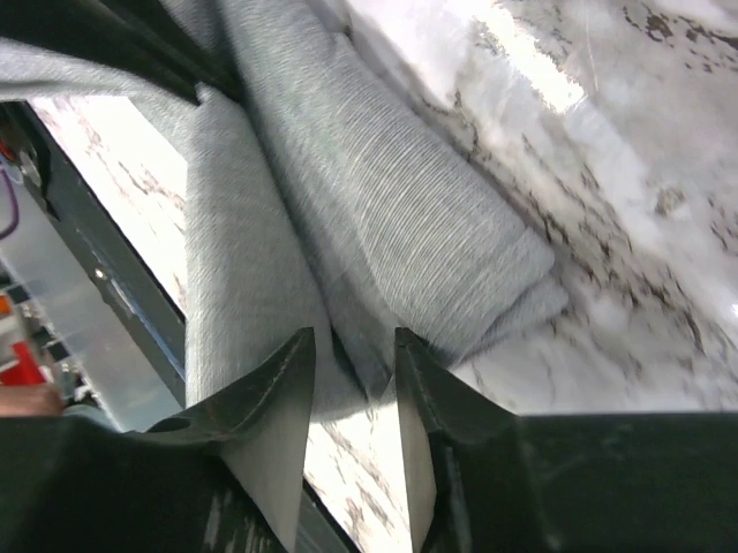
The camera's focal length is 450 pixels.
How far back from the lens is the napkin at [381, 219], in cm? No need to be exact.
12 cm.
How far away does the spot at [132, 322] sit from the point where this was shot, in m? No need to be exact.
Depth: 0.40 m.
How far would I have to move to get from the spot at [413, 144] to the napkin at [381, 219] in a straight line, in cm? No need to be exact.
Just about 2 cm.
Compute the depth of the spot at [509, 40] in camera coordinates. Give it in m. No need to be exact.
Somewhere near 0.10 m.
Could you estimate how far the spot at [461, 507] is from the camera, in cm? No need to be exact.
Maybe 6 cm.
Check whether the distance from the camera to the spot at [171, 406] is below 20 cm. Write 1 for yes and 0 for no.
0
